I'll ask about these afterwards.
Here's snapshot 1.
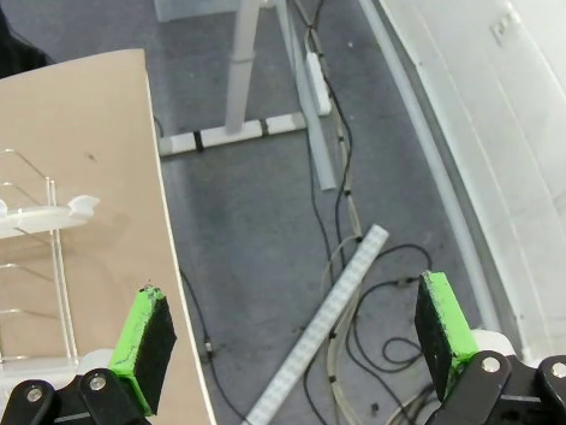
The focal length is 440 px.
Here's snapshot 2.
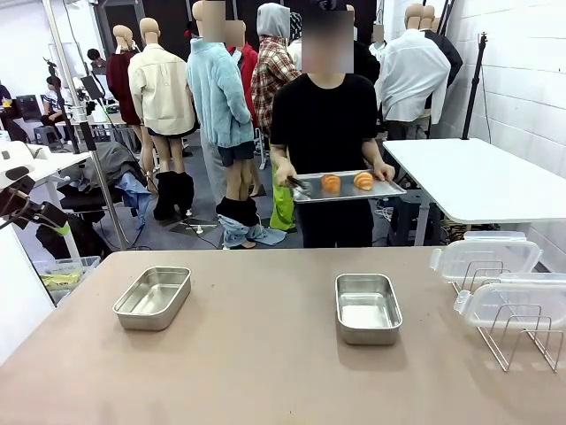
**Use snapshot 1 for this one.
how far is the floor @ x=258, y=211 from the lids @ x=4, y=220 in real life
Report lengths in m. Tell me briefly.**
The straight-line distance between the lids @ x=4, y=220 and the floor @ x=258, y=211 is 1.14 metres.

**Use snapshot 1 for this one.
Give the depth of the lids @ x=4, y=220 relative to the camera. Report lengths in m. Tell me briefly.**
The camera sees the lids @ x=4, y=220 at a depth of 0.26 metres.

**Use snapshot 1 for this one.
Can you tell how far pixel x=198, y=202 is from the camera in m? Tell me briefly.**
In camera coordinates, pixel x=198, y=202 has a depth of 1.38 metres.

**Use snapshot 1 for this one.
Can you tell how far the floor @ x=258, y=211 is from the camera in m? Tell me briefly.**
Seen from the camera, the floor @ x=258, y=211 lies at a depth of 1.40 metres.

